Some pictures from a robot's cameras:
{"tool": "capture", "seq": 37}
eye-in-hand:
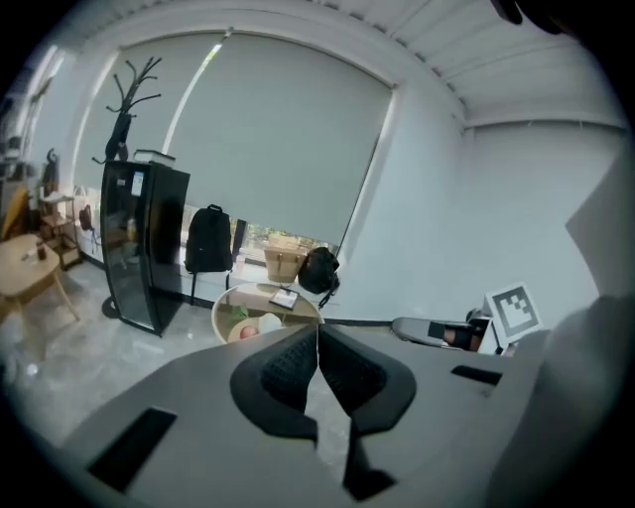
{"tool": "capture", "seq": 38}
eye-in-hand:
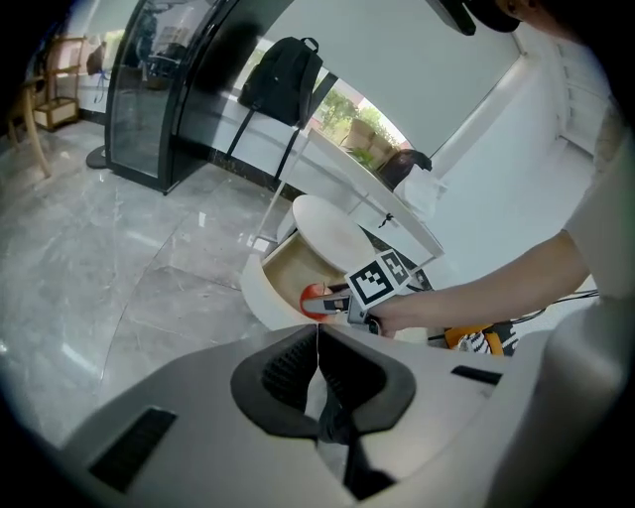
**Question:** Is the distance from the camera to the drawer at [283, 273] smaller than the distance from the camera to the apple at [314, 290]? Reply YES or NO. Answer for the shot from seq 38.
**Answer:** NO

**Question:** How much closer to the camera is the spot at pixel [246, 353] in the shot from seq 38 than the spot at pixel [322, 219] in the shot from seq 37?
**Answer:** 52.2 inches

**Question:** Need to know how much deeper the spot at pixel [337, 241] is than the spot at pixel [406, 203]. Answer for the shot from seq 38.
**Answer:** approx. 10.2 inches

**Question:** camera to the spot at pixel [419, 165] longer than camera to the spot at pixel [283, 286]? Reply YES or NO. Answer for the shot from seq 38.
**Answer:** YES

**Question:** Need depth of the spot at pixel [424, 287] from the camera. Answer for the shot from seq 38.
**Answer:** approx. 63.8 inches

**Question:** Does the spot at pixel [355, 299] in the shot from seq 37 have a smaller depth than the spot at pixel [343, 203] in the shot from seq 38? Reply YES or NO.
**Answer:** NO

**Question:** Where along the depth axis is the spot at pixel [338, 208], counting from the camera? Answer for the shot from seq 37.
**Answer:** approx. 54.8 inches

